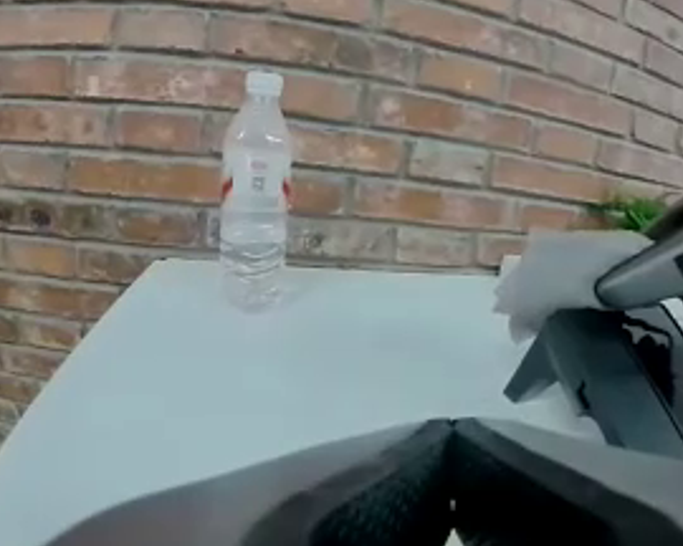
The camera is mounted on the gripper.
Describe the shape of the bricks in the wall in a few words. Long, flat rectangles
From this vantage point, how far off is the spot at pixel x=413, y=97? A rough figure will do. 441 mm.
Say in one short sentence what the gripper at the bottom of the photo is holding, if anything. The gripper at the bottom isn't holding anything.
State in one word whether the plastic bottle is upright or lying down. Upright
